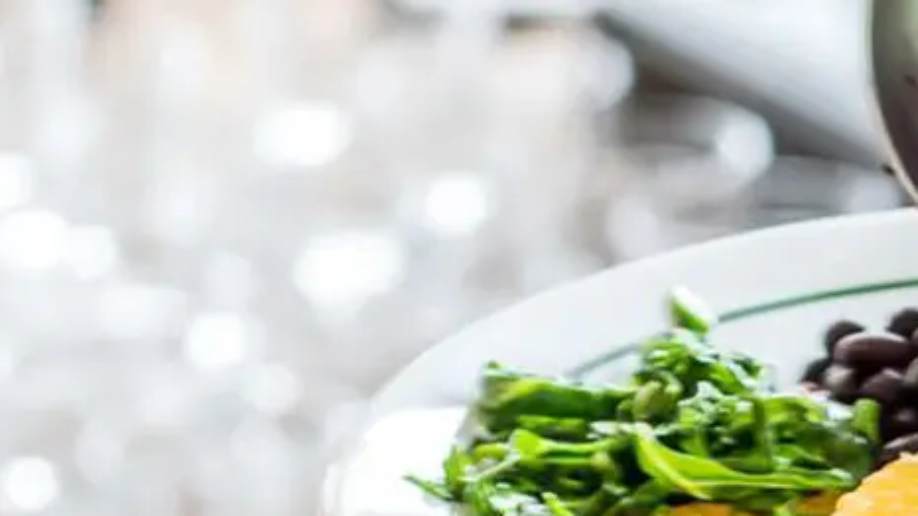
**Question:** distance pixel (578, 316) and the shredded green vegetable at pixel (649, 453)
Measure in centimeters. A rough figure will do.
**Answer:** Looks like 5 cm.

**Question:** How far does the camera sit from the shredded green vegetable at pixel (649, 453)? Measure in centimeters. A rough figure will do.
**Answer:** 61 cm, roughly.

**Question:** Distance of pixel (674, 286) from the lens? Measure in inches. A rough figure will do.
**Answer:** Pixel (674, 286) sits about 26 in away.

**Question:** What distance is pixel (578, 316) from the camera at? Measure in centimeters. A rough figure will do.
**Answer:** Approximately 65 cm.

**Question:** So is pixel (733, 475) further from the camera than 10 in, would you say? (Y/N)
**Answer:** Y

